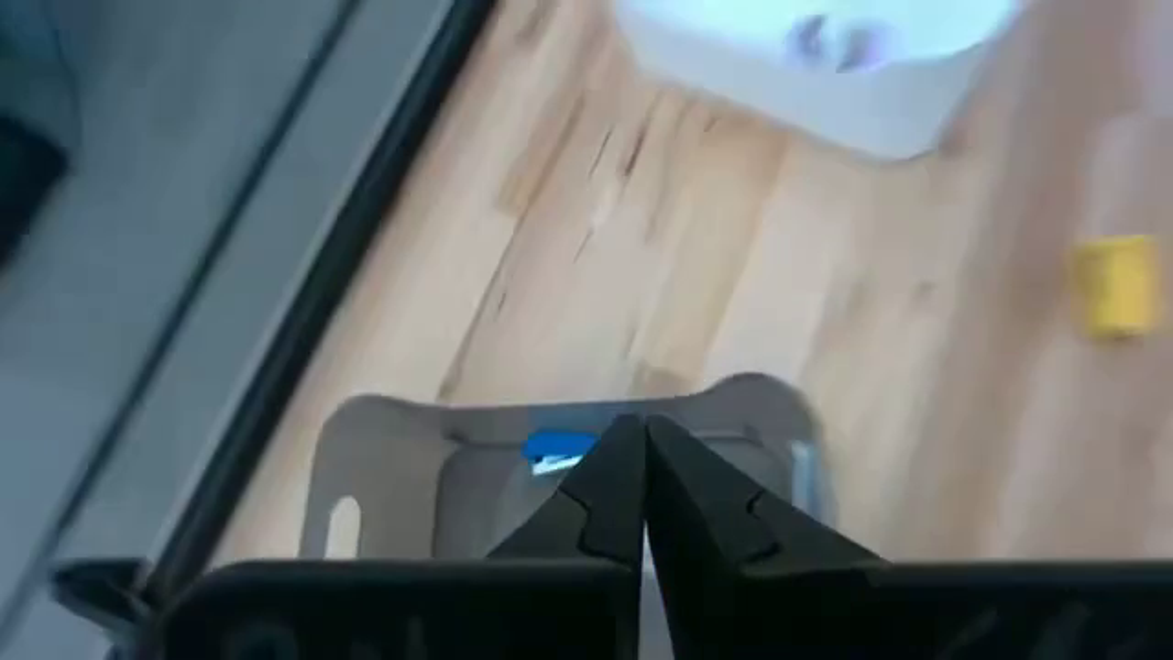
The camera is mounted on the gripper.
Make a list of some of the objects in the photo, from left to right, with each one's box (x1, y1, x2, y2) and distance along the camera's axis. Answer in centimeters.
- gray plastic bin: [301, 374, 832, 559], 29.1 cm
- white plastic bin: [616, 0, 1019, 160], 23.7 cm
- yellow block: [1074, 235, 1160, 337], 22.8 cm

